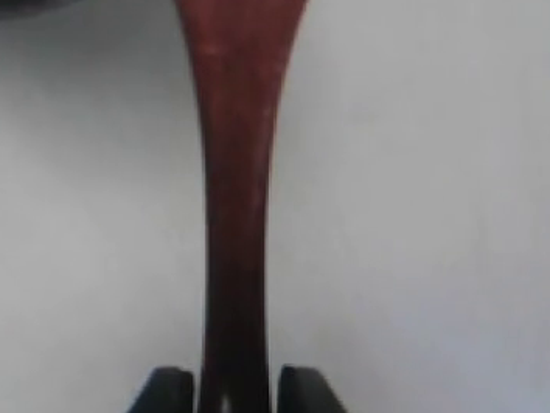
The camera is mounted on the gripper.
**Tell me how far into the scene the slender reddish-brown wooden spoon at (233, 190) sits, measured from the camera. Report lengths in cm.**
9.7 cm

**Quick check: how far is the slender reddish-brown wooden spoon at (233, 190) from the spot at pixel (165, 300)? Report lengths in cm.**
16.2 cm

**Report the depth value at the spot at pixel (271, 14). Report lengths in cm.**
9.2 cm

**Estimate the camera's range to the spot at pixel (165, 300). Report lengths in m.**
0.252 m

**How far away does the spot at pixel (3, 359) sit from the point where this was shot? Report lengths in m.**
0.227 m

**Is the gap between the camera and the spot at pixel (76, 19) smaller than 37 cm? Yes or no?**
yes

